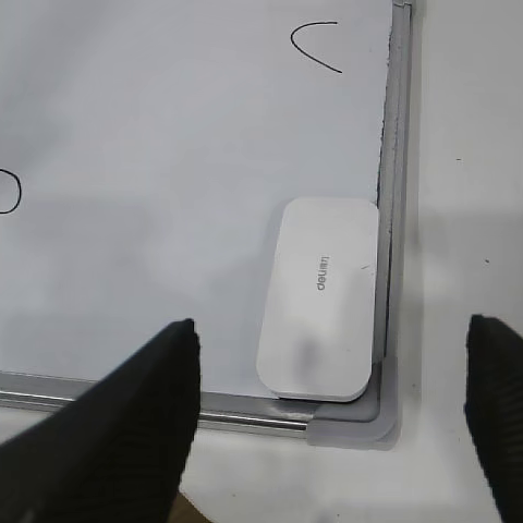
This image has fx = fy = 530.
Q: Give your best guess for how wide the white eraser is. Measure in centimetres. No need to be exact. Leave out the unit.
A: 6
